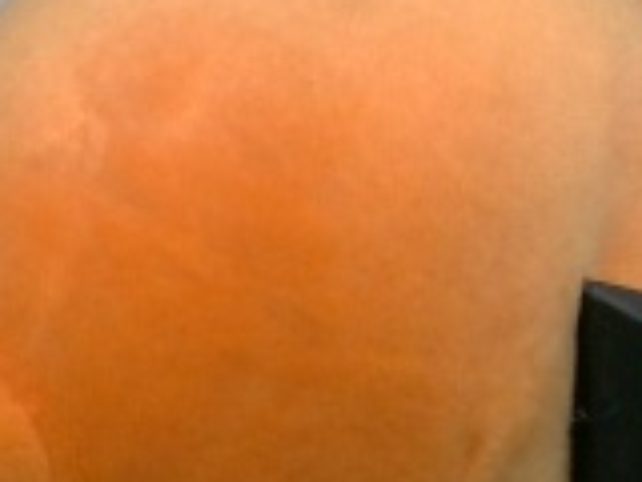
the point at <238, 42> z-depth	0.09 m
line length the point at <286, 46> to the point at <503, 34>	0.03 m
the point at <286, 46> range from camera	0.09 m
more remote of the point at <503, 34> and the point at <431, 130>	the point at <503, 34>
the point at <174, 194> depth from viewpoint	0.08 m
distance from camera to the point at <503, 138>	0.09 m
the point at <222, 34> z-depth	0.09 m
